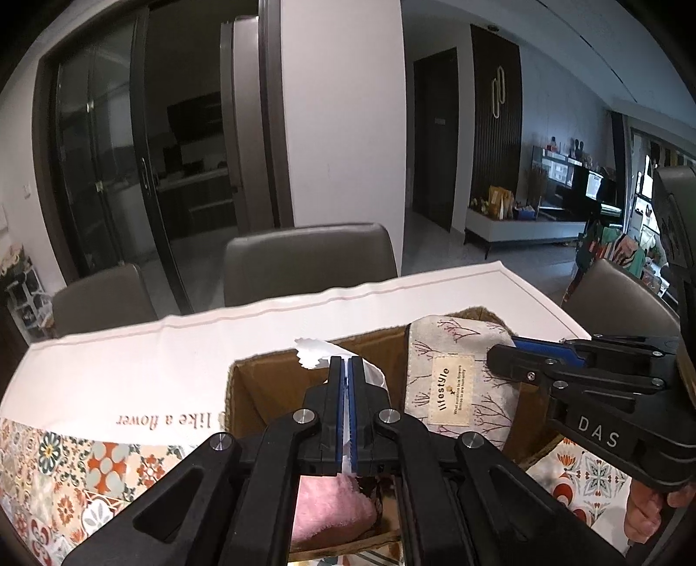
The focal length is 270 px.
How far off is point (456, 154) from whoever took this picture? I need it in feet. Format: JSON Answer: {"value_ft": 7.4}
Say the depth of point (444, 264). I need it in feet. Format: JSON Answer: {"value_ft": 7.0}
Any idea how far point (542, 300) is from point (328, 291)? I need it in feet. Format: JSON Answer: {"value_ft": 1.6}
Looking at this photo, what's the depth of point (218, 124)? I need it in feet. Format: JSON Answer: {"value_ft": 8.0}
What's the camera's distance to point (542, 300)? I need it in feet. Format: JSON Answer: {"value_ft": 1.6}
